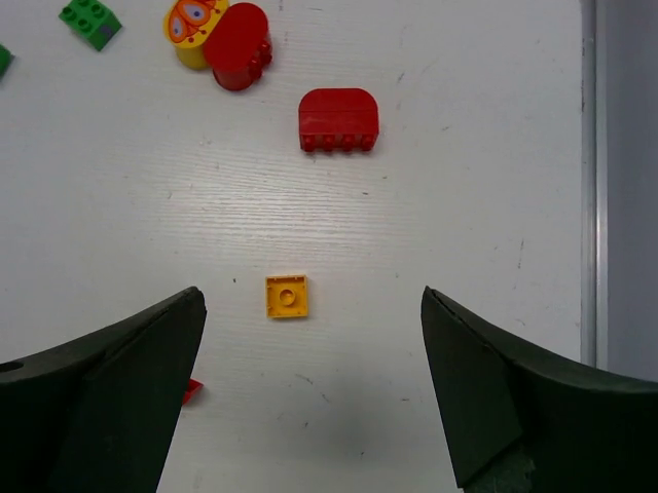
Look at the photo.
To grasp the small yellow-orange brick at pixel <287, 297>, the jaws have to slide left.
